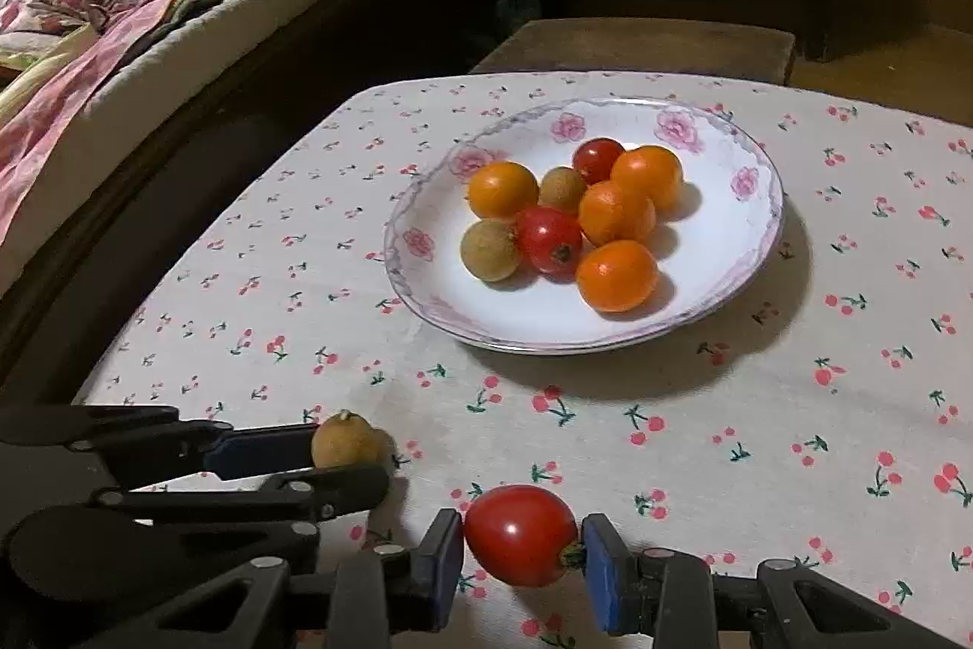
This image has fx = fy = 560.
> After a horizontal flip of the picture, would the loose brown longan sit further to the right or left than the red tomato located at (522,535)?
Right.
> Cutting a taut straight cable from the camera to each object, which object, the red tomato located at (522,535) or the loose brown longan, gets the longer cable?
The loose brown longan.
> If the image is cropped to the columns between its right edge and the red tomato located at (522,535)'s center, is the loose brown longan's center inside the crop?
No.
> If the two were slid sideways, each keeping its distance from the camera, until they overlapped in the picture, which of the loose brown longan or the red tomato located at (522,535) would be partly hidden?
The loose brown longan.
